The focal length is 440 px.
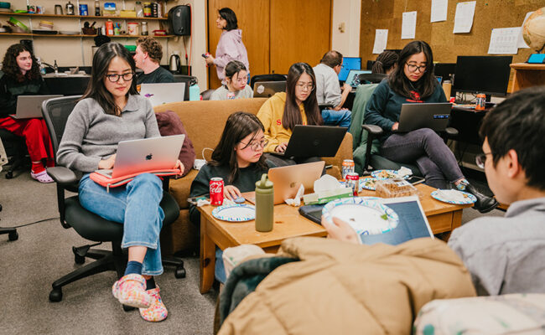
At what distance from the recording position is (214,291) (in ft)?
7.05

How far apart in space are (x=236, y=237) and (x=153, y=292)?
0.60 meters

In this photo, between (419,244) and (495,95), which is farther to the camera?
(495,95)

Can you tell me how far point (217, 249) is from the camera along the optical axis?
2047 mm

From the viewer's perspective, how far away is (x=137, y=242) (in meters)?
1.79

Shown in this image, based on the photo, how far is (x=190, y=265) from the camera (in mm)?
2402

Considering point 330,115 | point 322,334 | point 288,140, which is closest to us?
point 322,334

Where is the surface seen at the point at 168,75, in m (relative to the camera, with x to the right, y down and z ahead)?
(-0.90, -0.79, 3.80)

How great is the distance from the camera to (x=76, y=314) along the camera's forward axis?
6.35 ft

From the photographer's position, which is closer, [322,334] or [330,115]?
[322,334]

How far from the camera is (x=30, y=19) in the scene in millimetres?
5516

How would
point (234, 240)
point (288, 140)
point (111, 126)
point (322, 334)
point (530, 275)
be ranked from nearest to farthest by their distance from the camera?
point (322, 334) < point (530, 275) < point (234, 240) < point (111, 126) < point (288, 140)

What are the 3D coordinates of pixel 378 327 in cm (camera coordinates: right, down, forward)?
(15, 22, 61)

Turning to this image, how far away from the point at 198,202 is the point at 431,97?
1.95 metres

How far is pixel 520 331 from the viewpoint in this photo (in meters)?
0.56

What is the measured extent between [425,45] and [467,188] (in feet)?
3.30

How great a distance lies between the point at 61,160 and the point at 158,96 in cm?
136

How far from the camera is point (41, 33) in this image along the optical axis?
544 centimetres

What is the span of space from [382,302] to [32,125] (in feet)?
13.9

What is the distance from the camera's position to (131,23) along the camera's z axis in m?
5.91

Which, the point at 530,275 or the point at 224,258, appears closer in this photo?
the point at 530,275

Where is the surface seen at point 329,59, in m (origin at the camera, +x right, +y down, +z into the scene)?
(0.57, -1.09, 4.43)

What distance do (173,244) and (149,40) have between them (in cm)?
207
